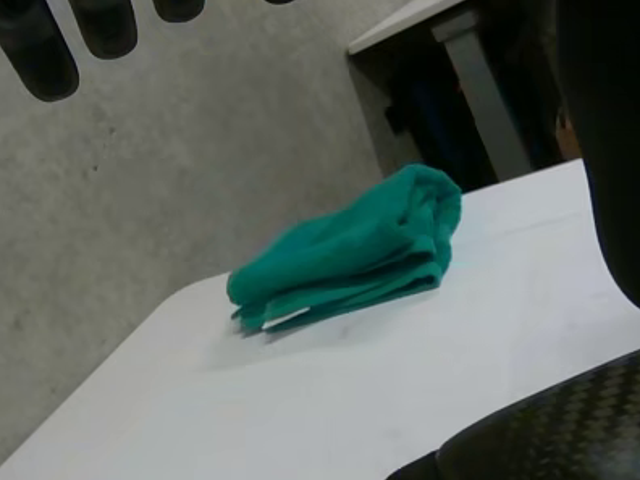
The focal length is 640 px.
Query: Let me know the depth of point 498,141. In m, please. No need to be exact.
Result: Approximately 1.66m.
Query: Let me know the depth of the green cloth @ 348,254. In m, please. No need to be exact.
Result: Approximately 0.55m.
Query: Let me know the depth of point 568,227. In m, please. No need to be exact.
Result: Approximately 0.52m.
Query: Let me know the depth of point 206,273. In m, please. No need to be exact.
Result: Approximately 1.01m.
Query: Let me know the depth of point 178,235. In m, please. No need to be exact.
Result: Approximately 0.98m.
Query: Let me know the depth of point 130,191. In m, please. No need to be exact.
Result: Approximately 0.91m.
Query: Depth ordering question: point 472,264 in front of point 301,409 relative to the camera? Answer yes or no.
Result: No.
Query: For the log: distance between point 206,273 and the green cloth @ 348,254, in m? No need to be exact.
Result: Approximately 0.50m.
